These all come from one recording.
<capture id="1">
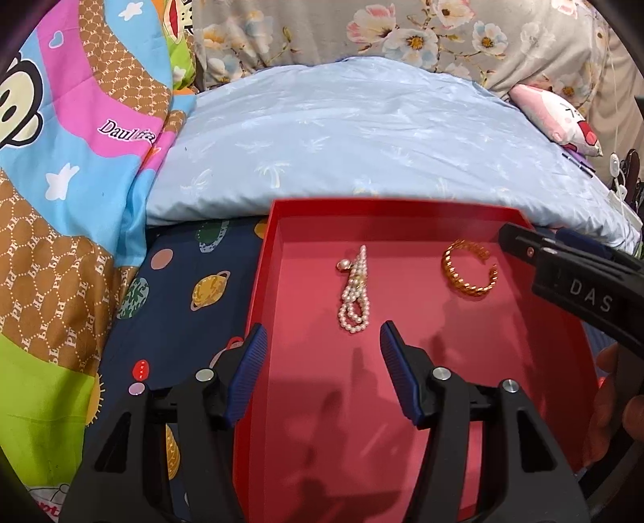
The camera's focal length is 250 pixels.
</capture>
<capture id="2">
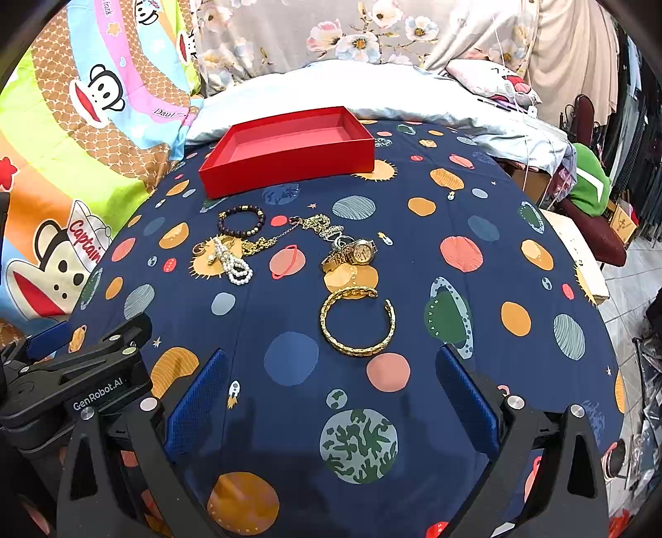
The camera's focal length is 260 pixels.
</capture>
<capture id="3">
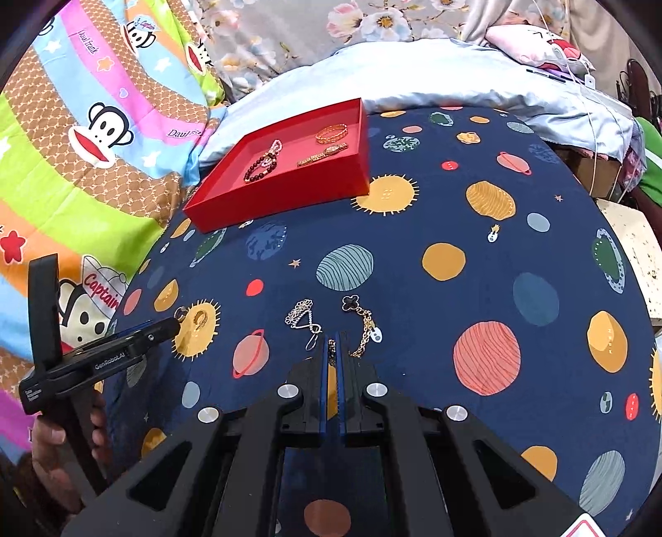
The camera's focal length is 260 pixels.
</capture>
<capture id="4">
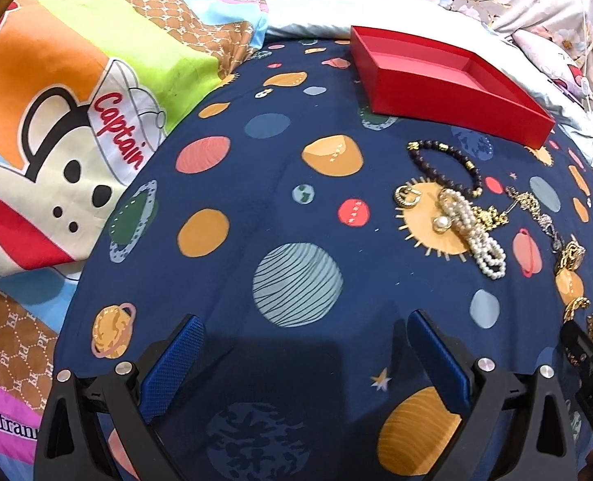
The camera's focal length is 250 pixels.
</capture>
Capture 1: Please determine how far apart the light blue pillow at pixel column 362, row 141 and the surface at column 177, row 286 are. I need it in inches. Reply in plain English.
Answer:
11 inches
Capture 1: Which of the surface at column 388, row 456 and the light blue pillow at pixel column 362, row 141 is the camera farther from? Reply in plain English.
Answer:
Looks like the light blue pillow at pixel column 362, row 141.
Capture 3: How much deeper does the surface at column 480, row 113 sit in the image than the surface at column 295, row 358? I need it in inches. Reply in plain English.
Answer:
It's 6 inches farther away.
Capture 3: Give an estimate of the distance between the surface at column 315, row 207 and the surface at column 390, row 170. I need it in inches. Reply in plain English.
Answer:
Straight line: 4 inches.
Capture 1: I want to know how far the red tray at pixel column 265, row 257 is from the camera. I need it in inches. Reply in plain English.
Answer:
6 inches from the camera.
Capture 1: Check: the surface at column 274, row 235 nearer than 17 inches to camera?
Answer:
Yes.
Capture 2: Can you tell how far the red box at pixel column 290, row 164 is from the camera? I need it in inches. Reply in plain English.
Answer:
Its depth is about 12 inches.
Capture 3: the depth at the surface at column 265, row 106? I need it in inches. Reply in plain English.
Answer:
About 23 inches.
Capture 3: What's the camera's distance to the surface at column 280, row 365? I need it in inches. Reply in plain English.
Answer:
7 inches.
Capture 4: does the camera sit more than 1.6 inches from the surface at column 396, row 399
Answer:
Yes.
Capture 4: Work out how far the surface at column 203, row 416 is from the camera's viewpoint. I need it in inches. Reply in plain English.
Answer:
Somewhere near 4 inches.
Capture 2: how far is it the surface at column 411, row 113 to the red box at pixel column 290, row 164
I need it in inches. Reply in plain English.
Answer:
The distance is about 15 inches.
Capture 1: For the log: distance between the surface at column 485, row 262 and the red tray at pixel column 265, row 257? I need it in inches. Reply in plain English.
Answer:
Roughly 8 inches in a straight line.
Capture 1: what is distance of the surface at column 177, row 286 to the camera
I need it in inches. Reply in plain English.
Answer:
About 8 inches from the camera.
